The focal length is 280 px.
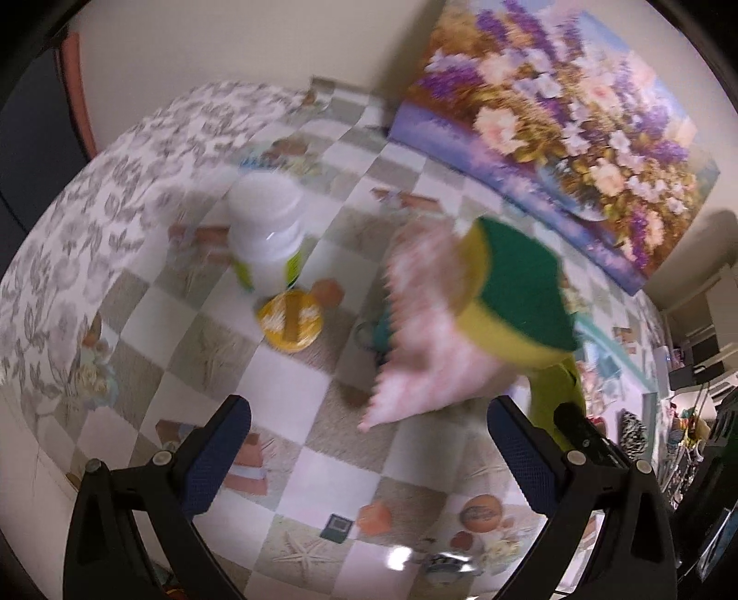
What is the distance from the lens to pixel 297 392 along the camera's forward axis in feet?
0.711

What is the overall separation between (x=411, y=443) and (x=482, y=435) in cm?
7.3

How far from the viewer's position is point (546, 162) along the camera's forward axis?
0.330m

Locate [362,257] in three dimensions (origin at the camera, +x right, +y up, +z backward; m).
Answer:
(-0.005, 0.060, -0.283)

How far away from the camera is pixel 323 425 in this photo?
21.1 centimetres

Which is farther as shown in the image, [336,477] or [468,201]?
[468,201]

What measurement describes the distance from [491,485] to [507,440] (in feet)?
0.601

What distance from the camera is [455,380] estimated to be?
15.3 centimetres

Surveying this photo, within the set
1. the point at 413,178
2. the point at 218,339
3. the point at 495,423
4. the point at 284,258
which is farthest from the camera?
the point at 413,178

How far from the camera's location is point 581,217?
1.192 feet

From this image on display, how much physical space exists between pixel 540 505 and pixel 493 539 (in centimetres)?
22.0

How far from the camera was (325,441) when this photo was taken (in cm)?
20.6

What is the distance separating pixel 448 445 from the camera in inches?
8.87

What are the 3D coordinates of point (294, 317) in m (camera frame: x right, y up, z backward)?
(-0.059, 0.000, -0.224)

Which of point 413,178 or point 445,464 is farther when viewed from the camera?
point 413,178

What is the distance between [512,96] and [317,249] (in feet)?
1.198

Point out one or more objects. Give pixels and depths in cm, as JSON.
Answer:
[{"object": "pink cloth", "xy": [425, 342], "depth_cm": 14.1}, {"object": "sponge", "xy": [521, 296], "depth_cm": 13.8}, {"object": "white pill bottle", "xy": [268, 236], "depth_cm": 17.0}, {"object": "yellow round lid", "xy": [291, 321], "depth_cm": 22.3}, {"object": "green cloth", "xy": [554, 393], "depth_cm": 17.0}]

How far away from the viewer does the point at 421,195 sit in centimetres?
34.6
